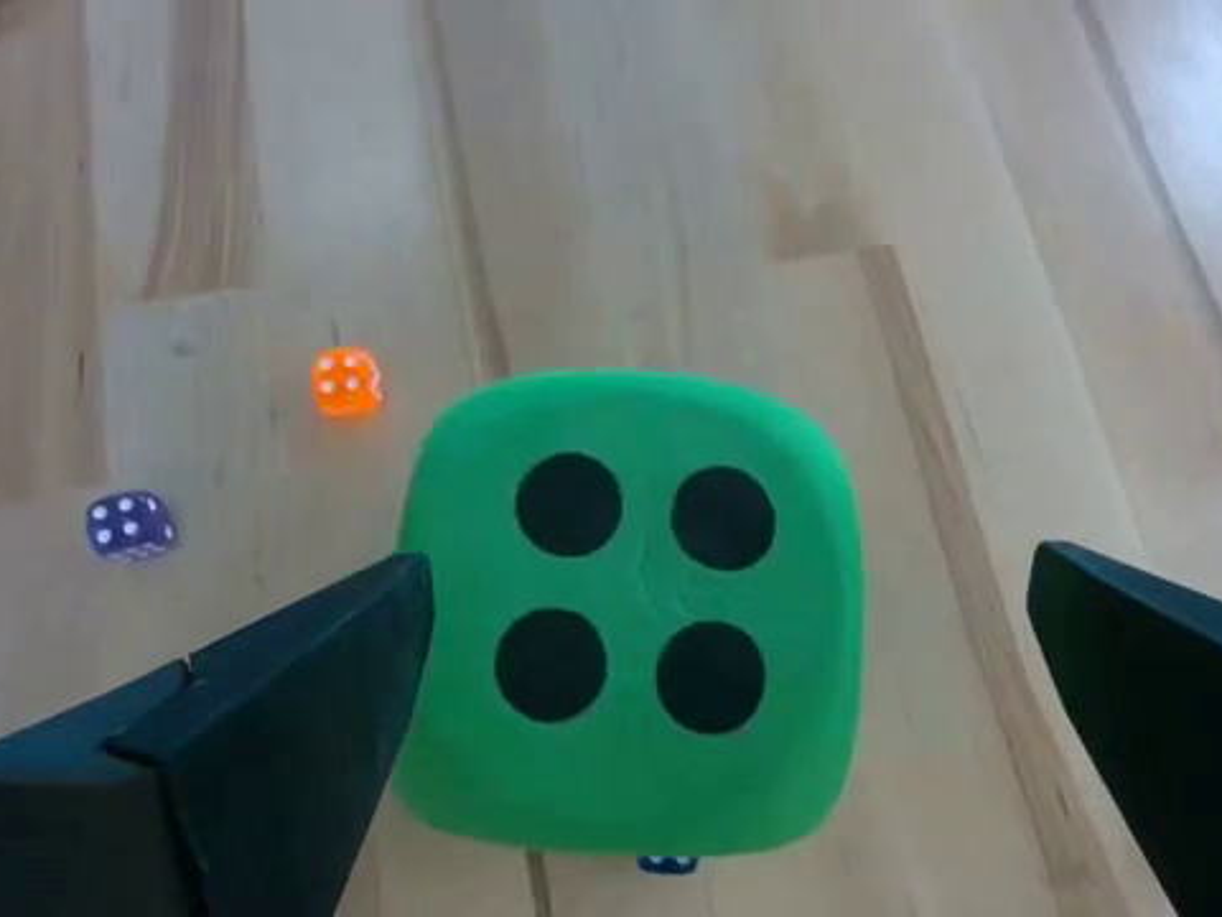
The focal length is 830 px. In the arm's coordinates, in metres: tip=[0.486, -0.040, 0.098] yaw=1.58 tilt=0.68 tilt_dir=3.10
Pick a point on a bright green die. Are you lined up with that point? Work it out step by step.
Bright green die: at (622, 635)
Spot straight below the gripper: (733, 616)
Error right in the picture ≈ -0.018 m
Error up in the picture ≈ -0.004 m
Picture right, in the arm's axes = (cos(yaw), sin(yaw)) = (cos(1.58), sin(1.58)) = (-0.009, 1.000)
Picture up, in the arm's axes = (-sin(yaw), cos(yaw)) = (-1.000, -0.009)
Move = error right × picture right + error up × picture up = -0.018 × (-0.009, 1.000) + (-0.004) × (-1.000, -0.009) = (0.004, -0.018) m
New position = tip + move = (0.486, -0.040) + (0.004, -0.018) = (0.490, -0.058) m
Distance to move = √(0.004² + (-0.018)²) = 0.018 m
Lined up (within 0.02 m)? 0.018 < 0.02, so yes
